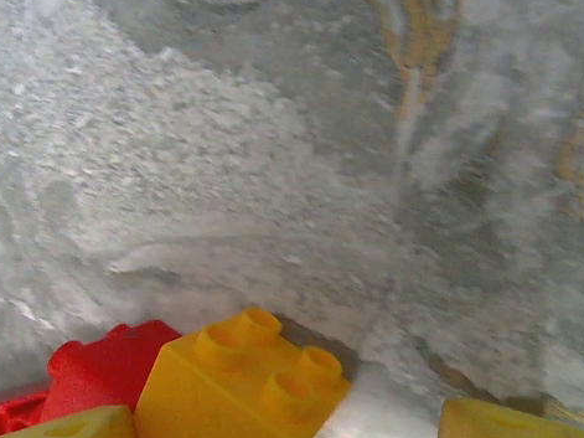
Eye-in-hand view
**The red brick near (x=102, y=366) is how far from the camera, in inches? Number only.**
4.0

**Measured from the camera, is the spot at (x=553, y=372) farther than the spot at (x=20, y=57)?**
no

**distance from camera to the yellow brick near (x=226, y=434), in inches? Number only.**
3.3

**Does the spot at (x=163, y=123) appear deeper in the image than the spot at (x=485, y=51)?**
yes

**What's the spatial distance between the yellow brick near (x=226, y=434) and the red brick near (x=102, y=366), in inches? Number only.**
1.4

**what's the real distance the spot at (x=20, y=57) to the spot at (x=481, y=390)
Report lengths in inches. Number only.**
5.6

**How far do you reckon the spot at (x=180, y=171) is from the spot at (x=305, y=220), in inches? Number only.**
1.3

**What is the Euclidean distance between the spot at (x=553, y=372) and the spot at (x=485, y=51), in inches? Number only.**
2.6

